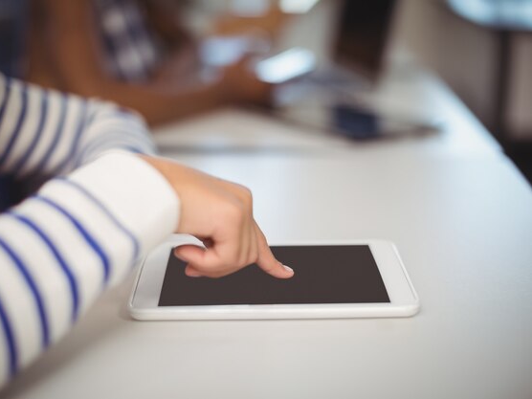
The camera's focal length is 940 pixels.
What distance separates the tablet screen at 303,287 from the camera?
Answer:
665 mm.
Figure out the depth difference between the spot at 473,210 and the closer white tablet at 275,298
Answer:
155 mm.
Which is at less depth: the spot at 89,175 or the spot at 22,146?
Answer:
The spot at 89,175.
Let me check the distance from the spot at 22,146 to the white tablet at 275,298.
Answer:
342 mm.
distance camera the spot at 315,180
Answer:
915 mm.
